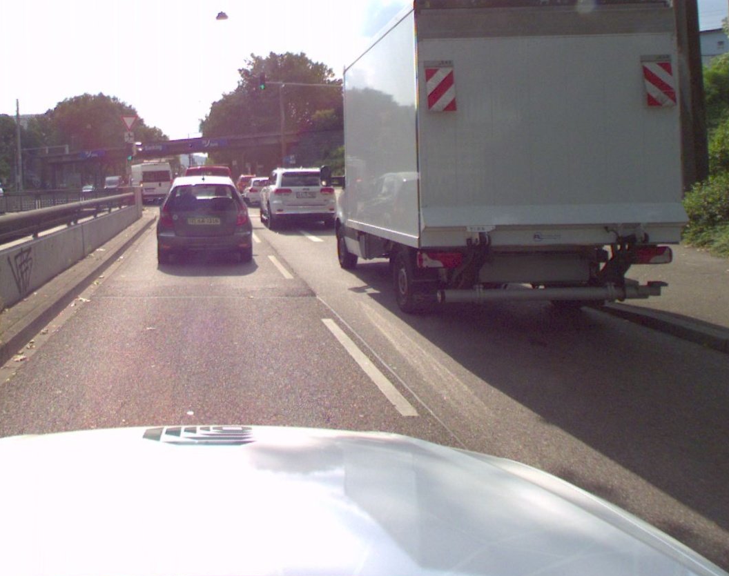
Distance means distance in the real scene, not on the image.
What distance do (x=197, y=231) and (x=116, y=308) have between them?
4.32 m

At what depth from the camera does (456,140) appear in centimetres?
684

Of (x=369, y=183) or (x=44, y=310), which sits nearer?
(x=44, y=310)

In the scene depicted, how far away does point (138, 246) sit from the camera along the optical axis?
47.5 feet

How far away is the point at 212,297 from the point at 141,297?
3.03 feet

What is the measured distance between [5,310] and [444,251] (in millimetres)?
4272

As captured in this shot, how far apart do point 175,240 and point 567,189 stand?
710 cm

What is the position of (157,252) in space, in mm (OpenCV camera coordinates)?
(-4370, -656, 13651)

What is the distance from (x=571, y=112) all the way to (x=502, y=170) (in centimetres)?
86

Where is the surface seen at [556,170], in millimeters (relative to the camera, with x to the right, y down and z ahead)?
(1758, -1158, 7078)

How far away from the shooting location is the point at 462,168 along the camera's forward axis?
6.88 meters

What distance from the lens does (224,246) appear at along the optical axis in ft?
39.8

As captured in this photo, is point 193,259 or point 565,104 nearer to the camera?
point 565,104

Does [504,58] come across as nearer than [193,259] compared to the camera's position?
Yes

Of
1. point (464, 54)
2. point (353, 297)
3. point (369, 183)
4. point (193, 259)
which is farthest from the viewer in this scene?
point (193, 259)

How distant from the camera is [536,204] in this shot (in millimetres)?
7066

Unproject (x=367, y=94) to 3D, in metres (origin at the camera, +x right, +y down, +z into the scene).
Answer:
(0.02, -2.22, 7.89)

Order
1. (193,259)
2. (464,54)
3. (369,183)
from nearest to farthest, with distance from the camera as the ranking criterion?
(464,54) < (369,183) < (193,259)

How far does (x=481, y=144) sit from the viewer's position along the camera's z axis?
689 cm

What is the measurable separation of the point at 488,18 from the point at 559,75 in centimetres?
87

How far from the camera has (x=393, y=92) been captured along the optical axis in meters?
6.95

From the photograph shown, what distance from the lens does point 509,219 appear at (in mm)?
6965

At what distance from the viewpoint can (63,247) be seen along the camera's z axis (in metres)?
9.64
